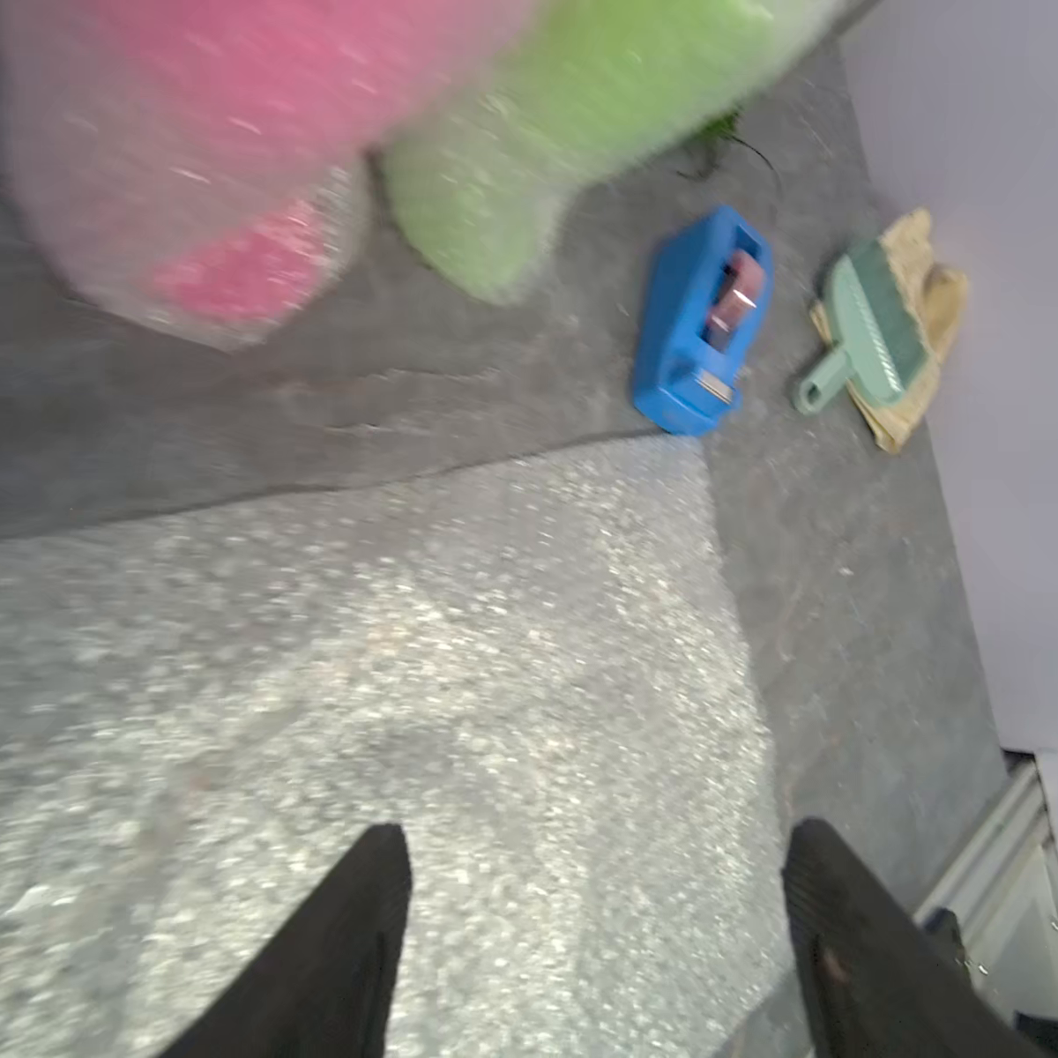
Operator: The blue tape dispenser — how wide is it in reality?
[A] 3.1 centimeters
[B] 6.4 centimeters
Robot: [B]
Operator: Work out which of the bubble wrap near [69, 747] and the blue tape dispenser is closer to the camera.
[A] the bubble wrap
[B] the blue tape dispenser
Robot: [A]
